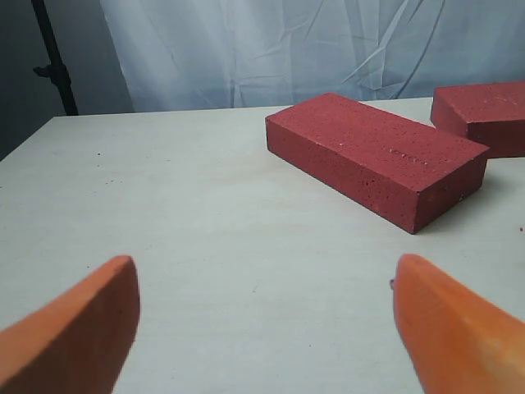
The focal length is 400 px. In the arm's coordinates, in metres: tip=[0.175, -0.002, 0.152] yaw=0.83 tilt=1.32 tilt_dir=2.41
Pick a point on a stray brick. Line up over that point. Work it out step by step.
Stray brick: at (373, 157)
Spot straight below the gripper: below the picture
Gap right in the picture ≈ 0.115 m
Gap up in the picture ≈ 0.284 m
Picture right, in the arm's axes = (cos(yaw), sin(yaw)) = (cos(0.83), sin(0.83)) = (0.675, 0.738)
Picture up, in the arm's axes = (-sin(yaw), cos(yaw)) = (-0.738, 0.675)
Move = gap right × picture right + gap up × picture up = 0.115 × (0.675, 0.738) + 0.284 × (-0.738, 0.675) = (-0.132, 0.277) m
New position = tip + move = (0.175, -0.002) + (-0.132, 0.277) = (0.043, 0.275) m
Length of the move = √((-0.132)² + 0.277²) = 0.307 m
Lined up to begin with (within 0.02 m)? 0.307 ≥ 0.02, so no
